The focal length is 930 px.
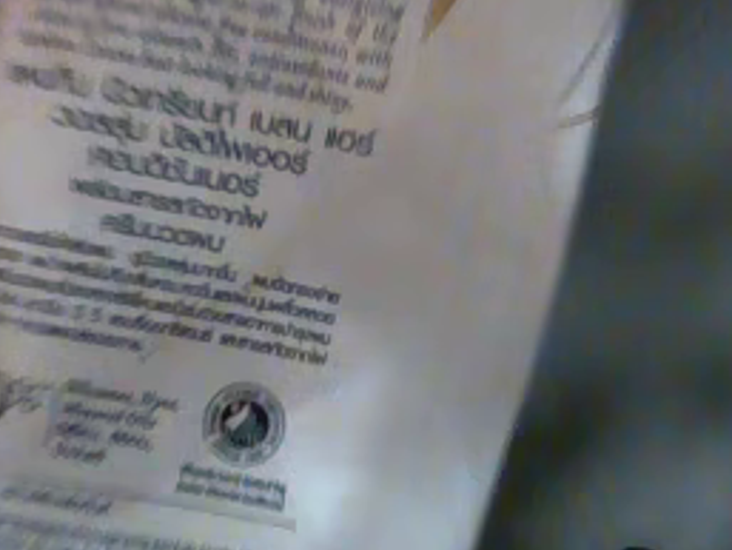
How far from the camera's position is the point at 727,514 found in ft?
0.412

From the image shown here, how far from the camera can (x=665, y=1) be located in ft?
0.375

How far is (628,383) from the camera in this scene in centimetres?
12.3

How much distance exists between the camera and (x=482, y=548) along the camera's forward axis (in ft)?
0.415

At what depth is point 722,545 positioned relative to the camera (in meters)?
0.126

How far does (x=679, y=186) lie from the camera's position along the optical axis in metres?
0.118

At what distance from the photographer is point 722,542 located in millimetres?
126

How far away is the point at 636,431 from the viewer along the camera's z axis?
0.407 feet

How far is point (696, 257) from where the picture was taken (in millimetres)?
120
